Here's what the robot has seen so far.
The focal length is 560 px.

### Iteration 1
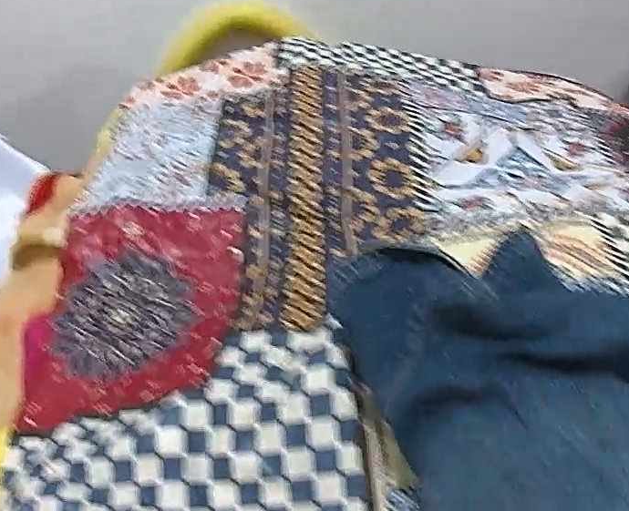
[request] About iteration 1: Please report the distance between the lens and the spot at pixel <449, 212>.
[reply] 431 mm

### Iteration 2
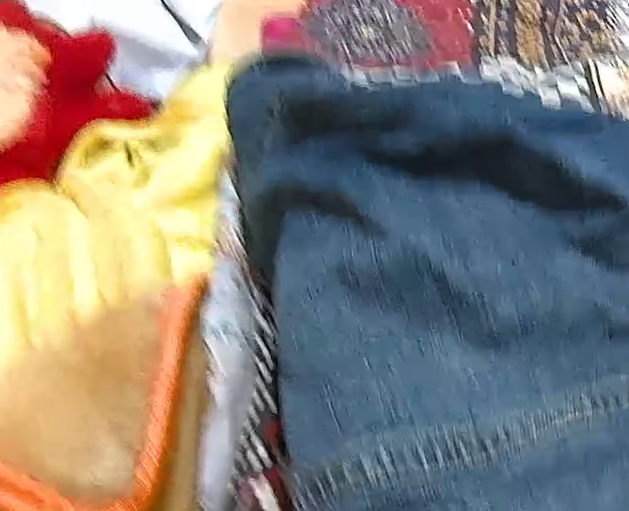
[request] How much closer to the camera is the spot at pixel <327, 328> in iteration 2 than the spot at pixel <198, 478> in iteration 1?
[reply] 93 mm
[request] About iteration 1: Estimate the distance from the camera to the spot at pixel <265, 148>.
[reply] 509 mm
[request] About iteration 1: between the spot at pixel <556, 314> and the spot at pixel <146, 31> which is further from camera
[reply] The spot at pixel <146, 31>
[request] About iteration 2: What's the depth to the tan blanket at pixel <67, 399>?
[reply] 152 mm
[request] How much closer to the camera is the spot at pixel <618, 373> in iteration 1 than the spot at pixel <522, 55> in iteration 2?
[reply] 275 mm
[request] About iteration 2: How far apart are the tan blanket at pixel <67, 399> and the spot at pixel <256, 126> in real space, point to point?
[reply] 144 mm
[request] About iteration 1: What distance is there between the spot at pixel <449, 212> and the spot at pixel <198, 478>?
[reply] 273 mm
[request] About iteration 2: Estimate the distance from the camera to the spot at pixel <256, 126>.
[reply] 247 mm
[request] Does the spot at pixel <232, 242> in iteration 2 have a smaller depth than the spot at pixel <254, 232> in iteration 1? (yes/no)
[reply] Yes
